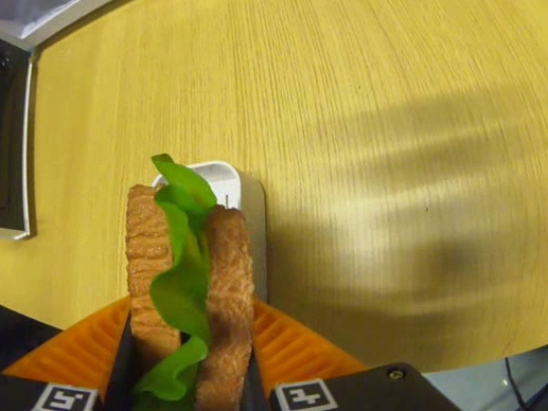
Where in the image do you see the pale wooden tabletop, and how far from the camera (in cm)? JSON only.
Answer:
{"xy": [400, 89], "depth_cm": 22.8}

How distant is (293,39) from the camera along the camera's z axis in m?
0.256

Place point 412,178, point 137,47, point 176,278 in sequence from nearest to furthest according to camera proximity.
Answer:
point 176,278 → point 412,178 → point 137,47

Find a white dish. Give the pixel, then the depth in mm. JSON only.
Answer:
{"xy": [241, 190], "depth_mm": 214}

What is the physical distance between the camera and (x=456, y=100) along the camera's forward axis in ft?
0.700

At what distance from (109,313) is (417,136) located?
0.720 ft

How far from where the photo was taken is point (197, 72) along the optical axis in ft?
0.928

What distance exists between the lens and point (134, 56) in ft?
1.027

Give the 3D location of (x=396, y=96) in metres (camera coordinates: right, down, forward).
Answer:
(0.095, -0.084, 0.228)

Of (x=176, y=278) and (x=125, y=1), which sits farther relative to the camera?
(x=125, y=1)

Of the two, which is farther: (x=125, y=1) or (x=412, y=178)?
(x=125, y=1)

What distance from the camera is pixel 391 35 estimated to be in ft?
0.755

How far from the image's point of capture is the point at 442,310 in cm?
20.4

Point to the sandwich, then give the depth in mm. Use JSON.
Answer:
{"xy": [188, 289], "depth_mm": 108}

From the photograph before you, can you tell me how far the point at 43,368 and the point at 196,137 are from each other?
0.239 metres

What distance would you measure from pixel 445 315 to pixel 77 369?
21.7 cm

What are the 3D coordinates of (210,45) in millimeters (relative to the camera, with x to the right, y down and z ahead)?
(-53, -170, 282)

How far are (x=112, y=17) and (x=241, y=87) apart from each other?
0.247m

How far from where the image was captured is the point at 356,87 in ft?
0.781

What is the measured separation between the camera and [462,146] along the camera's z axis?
21.1cm
